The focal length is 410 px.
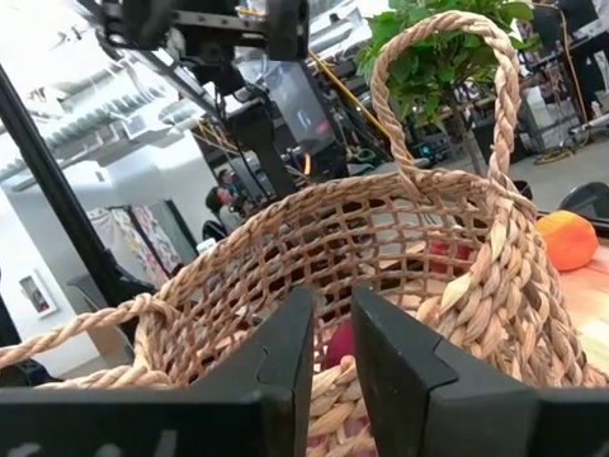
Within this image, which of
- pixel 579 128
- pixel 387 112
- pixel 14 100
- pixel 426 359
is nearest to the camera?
pixel 426 359

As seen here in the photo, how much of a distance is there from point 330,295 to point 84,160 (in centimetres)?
537.5

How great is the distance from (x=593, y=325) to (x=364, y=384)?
0.417 meters

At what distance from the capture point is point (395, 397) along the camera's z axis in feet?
0.237

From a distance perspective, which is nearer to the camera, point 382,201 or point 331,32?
point 382,201

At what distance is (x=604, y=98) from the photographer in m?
3.884

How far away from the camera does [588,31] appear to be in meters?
3.760

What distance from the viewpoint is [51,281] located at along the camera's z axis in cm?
496.0

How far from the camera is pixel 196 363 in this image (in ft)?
1.076

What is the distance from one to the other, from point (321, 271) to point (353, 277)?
3.4 cm

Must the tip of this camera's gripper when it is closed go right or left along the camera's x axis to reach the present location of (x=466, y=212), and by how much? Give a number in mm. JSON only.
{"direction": "right", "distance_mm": 123}

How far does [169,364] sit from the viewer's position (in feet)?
0.968

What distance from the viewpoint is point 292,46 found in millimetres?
393

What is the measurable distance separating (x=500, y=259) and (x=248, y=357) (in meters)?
0.164

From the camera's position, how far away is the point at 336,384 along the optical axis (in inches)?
6.14

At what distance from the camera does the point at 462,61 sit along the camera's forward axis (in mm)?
546

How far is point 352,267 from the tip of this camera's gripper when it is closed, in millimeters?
321

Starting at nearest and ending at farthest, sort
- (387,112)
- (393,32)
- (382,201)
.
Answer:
(387,112) < (382,201) < (393,32)

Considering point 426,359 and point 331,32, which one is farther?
point 331,32

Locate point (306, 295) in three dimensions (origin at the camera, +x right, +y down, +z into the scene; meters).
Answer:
(0.000, 0.016, 0.098)

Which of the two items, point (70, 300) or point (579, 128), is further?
point (70, 300)

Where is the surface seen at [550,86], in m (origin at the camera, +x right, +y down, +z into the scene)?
(2.382, -1.373, 3.990)

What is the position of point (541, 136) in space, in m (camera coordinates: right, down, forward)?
(2.411, -0.938, 4.193)

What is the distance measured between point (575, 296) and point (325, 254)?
0.291 meters

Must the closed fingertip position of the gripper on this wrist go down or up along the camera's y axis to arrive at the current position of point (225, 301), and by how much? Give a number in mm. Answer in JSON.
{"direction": "down", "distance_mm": 46}

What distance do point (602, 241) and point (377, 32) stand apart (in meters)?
0.410

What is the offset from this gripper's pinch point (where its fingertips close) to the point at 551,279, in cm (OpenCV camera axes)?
(12.7, 0.9, 11.7)
